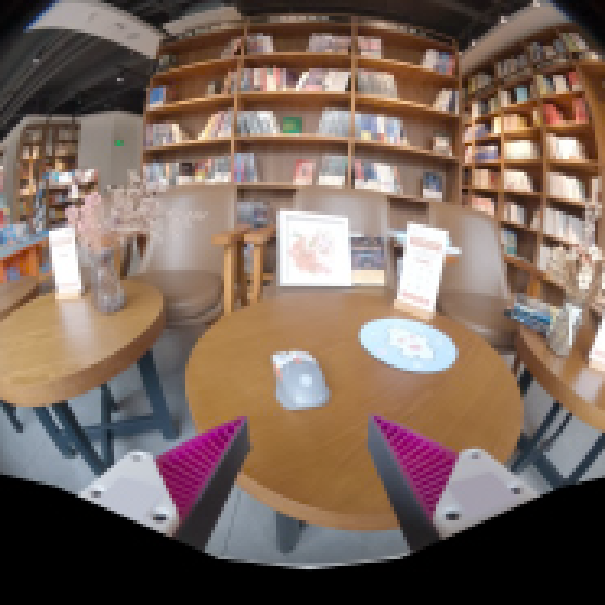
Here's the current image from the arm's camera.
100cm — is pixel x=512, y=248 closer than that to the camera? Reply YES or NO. NO
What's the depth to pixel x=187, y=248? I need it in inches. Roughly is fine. It's roughly 49in from the lens.
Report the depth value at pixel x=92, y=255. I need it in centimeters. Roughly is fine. Around 51cm.
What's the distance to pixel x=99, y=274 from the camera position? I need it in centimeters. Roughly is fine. Estimated at 53cm.
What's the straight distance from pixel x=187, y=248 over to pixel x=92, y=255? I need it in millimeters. roughly 756mm
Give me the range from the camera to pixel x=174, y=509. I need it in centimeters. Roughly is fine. About 6cm from the camera.
